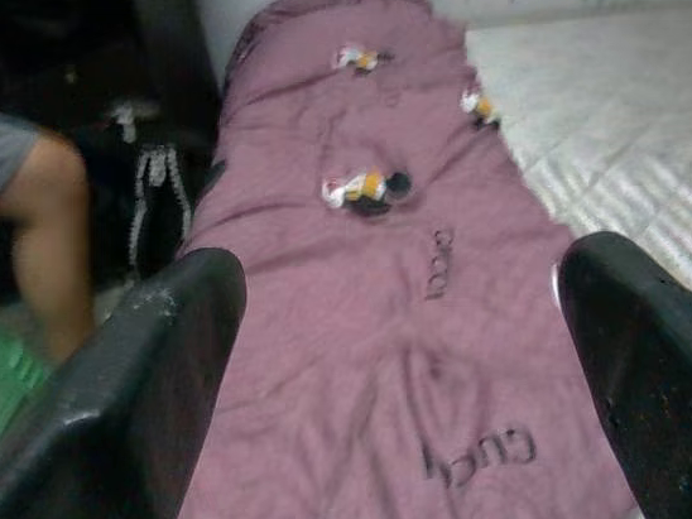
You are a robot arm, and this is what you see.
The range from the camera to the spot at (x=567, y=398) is forty centimetres.
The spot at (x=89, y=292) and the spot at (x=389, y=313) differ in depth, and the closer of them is the spot at (x=389, y=313).
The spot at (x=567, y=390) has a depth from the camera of forty-one centimetres.
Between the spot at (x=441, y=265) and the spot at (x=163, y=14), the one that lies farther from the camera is the spot at (x=163, y=14).
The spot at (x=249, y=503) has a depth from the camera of forty centimetres.
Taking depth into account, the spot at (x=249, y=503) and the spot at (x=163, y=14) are ninety-seven centimetres apart.
